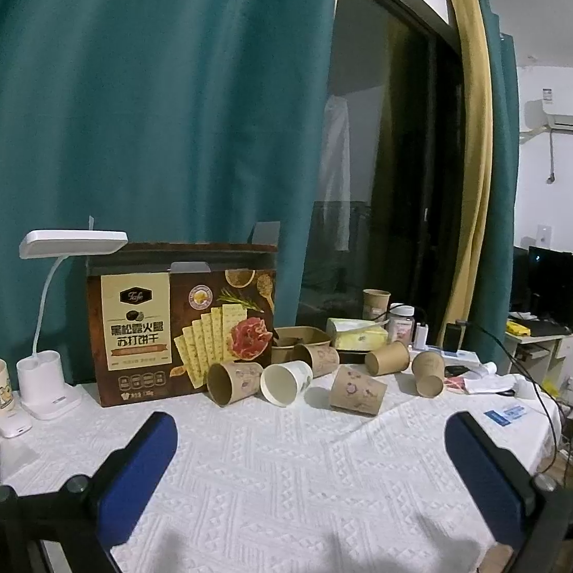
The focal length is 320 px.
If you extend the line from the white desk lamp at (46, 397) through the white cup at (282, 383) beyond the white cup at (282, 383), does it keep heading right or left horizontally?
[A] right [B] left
A
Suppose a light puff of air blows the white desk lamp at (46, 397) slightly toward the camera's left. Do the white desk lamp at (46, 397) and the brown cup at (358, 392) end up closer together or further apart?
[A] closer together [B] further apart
B
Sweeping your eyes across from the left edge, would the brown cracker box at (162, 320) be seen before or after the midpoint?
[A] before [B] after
A
